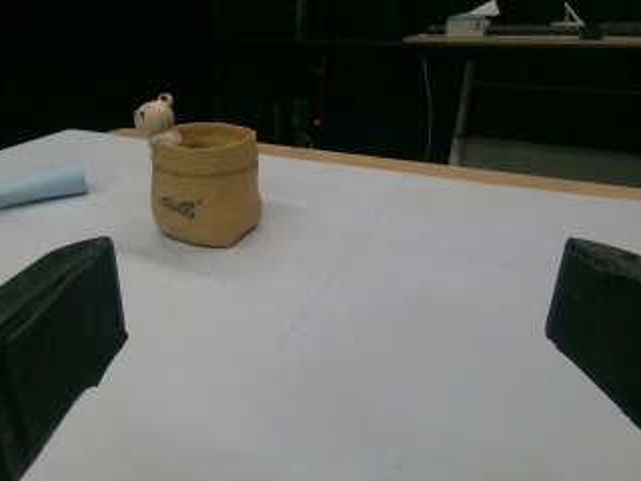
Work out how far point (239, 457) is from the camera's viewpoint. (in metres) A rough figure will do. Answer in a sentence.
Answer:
Measured from the camera, point (239, 457) is 0.17 metres away.
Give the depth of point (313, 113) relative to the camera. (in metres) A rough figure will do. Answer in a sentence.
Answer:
The depth of point (313, 113) is 2.00 metres.
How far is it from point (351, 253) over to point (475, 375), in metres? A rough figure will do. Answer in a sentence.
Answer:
From point (351, 253) to point (475, 375) it is 0.13 metres.
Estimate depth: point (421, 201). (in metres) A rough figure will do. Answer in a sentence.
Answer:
In camera coordinates, point (421, 201) has a depth of 0.39 metres.
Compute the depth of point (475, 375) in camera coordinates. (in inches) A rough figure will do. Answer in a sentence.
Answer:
Relative to the camera, point (475, 375) sits at a depth of 8 inches.
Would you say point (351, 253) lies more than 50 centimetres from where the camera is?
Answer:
no
